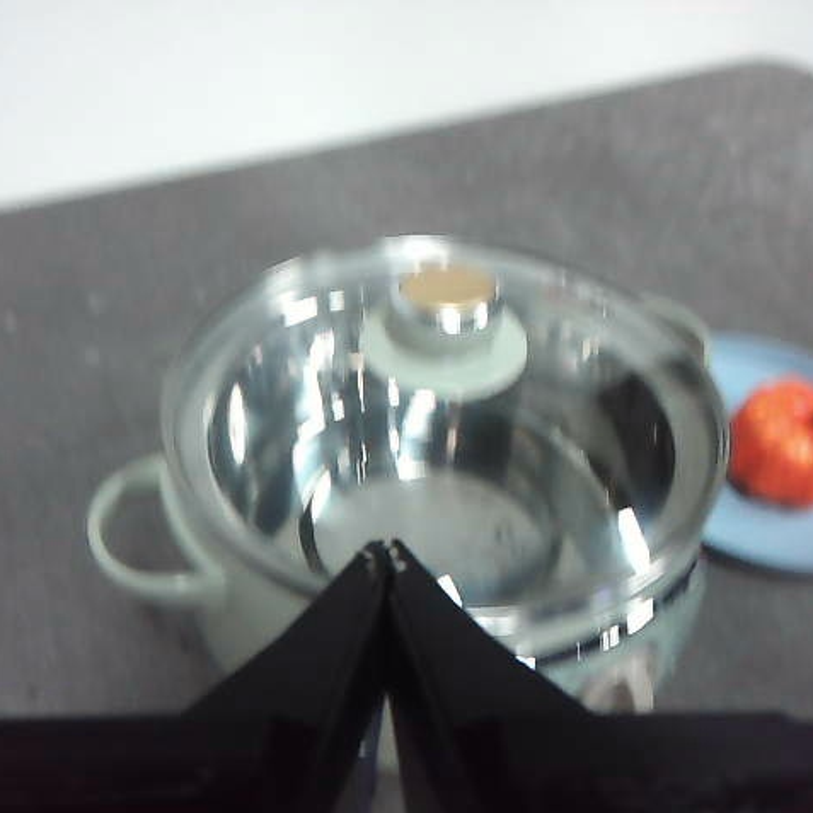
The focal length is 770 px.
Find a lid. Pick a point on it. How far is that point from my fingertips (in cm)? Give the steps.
Where the fingertips would meet: pixel (383, 566), depth ~ 13.3 cm
Lid: pixel (536, 461), depth ~ 43.5 cm
Ahead = object depth - fingertip depth = 43.5 - 13.3 = 30.2 cm
Right of the fingertips ~ 8.5 cm
Down from the fingertips ~ 0.2 cm
Straight-line distance = sqrt(ahead**2 + right**2 + down**2) = sqrt(30.2**2 + 8.5**2 + 0.2**2) = 31.4 cm
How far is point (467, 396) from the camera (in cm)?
29.3
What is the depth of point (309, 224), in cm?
71.0
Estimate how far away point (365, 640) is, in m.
0.100
